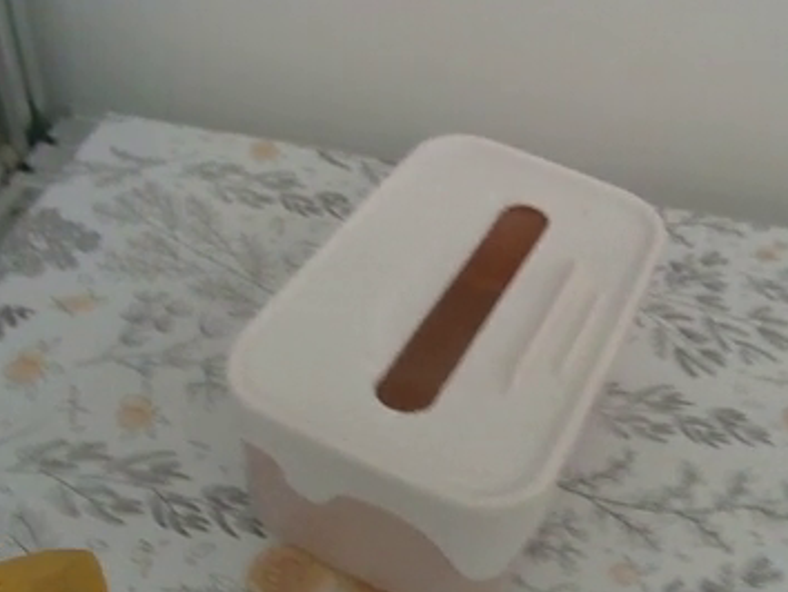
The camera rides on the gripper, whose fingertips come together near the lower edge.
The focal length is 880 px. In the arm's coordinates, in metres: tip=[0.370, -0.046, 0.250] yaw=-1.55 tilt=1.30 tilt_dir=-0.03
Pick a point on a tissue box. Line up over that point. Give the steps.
Tissue box: at (444, 375)
Where the gripper would land: below the picture
Error right in the picture ~ -0.003 m
Error up in the picture ~ 0.170 m
Picture right, in the arm's axes = (cos(yaw), sin(yaw)) = (cos(-1.55), sin(-1.55)) = (0.021, -1.000)
Picture up, in the arm's axes = (-sin(yaw), cos(yaw)) = (1.000, 0.021)
Move = error right * picture right + error up * picture up = -0.003 * (0.021, -1.000) + 0.170 * (1.000, 0.021) = (0.170, 0.007) m
Goal = tip + move = (0.370, -0.046) + (0.170, 0.007) = (0.540, -0.039) m
Distance to move = sqrt(0.170**2 + 0.007**2) = 0.170 m
Lined up before the move (within 0.02 m)? 0.170 >= 0.02, so no
